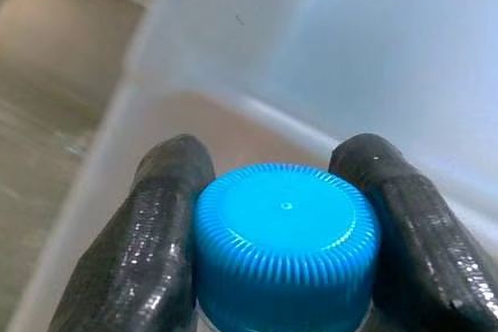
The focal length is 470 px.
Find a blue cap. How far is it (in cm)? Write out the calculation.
Location: (288, 234)
Edges: (196, 259), (375, 259)
Span in pixels = 375 - 196 = 179 px
Physical span ≈ 2.6 cm
Distance = focal length × physical span / span in pixels = 470 × 2.6 / 179 = 6.8 cm
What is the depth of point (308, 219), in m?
0.07
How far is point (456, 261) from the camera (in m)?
0.06
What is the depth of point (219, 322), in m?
0.07
